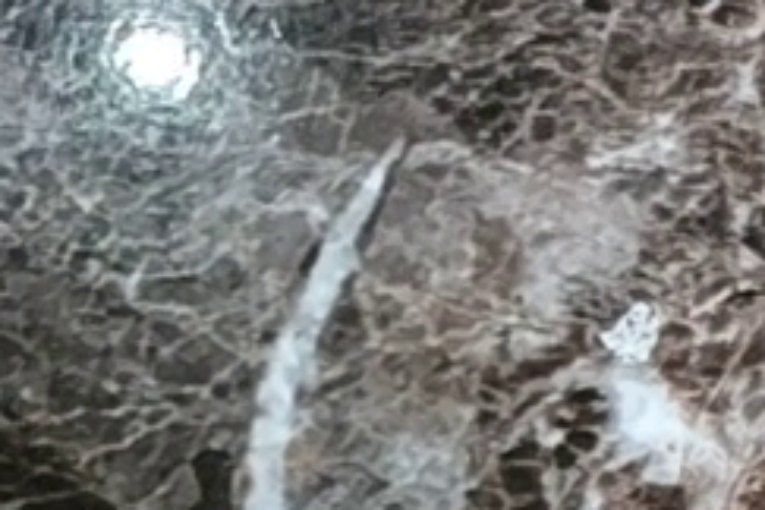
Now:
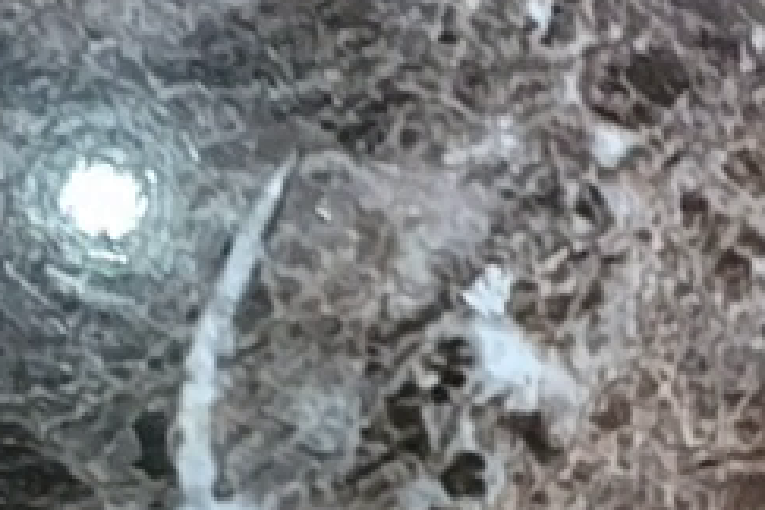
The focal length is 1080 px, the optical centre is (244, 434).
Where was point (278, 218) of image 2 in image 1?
[378, 221]
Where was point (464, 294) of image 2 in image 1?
[602, 335]
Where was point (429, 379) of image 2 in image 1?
[553, 437]
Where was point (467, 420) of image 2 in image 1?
[595, 490]
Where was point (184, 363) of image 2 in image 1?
[256, 393]
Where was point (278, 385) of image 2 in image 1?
[369, 429]
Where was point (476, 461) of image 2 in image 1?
out of view
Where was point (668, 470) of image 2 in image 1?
out of view
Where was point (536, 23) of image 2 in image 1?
out of view
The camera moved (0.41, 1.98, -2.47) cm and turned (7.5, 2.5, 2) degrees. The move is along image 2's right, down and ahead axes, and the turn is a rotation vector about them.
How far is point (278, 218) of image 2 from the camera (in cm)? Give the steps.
Same point in image 1: (378, 221)
Lens distortion: small
With the camera's turn undone = (378, 221) rotated by (-7.5, -2.5, -2) degrees = (324, 362)
Shift in y = 362 − 218 = 144 px
Pixels from centre = 362 − 434 = -72 px
Depth = (focal length × move down − pixels from centre × move ahead) ÷ shift = (1080 × 1.98 − (-72) × (-2.47)) ÷ 144 = (2138.4 − 177.84) ÷ 144 = 1960.56 ÷ 144 = 13.6 cm
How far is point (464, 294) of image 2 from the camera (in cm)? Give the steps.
Same point in image 1: (602, 335)
Lens distortion: too large to triangulate
Depth by eye ≈ 13.0 cm
